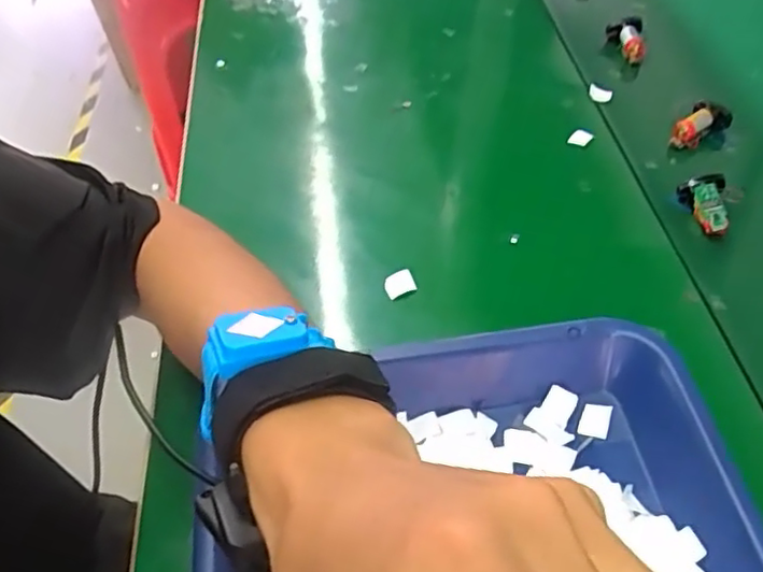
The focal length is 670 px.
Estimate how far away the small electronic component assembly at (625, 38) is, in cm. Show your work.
Edge pixels: (632, 16), (632, 66)
True size ~ 4.7 cm
Size in pixels = 66 - 16 = 50 px
Distance = focal length * true size / size in pixels = 670 * 4.7 / 50 = 63.0 cm
